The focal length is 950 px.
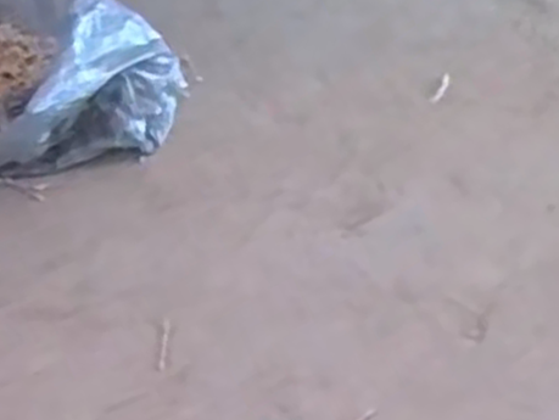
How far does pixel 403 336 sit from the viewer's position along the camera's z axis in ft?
4.115

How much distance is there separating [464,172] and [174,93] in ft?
1.528

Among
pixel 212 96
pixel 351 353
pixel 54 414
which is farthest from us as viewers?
pixel 212 96

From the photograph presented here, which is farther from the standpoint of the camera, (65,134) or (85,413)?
(65,134)

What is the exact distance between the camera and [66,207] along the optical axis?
1.362 metres

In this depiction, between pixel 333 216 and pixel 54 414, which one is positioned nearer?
pixel 54 414

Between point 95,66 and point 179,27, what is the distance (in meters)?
0.335

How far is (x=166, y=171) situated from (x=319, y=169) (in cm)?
23.1

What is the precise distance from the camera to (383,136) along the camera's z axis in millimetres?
1527

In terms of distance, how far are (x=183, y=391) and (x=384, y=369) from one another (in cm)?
26.0

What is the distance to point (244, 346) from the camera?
122.3 cm

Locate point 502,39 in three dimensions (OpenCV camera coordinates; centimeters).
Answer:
(38.7, -29.6, 171.4)

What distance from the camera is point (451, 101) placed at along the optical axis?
1595 millimetres

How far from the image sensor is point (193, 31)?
5.394 feet

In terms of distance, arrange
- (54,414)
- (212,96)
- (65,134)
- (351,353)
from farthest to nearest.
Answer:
(212,96), (65,134), (351,353), (54,414)

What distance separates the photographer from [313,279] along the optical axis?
1.315 m

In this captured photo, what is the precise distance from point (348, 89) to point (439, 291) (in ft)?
1.464

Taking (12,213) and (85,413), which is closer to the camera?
(85,413)

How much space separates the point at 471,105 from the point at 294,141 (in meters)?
0.319

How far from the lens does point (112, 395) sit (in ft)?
3.750

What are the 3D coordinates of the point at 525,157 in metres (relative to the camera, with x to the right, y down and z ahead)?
(0.377, -0.079, 1.500)

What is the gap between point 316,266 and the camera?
1.329 meters

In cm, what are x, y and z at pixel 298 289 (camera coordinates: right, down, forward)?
(2.6, 10.9, 130.2)
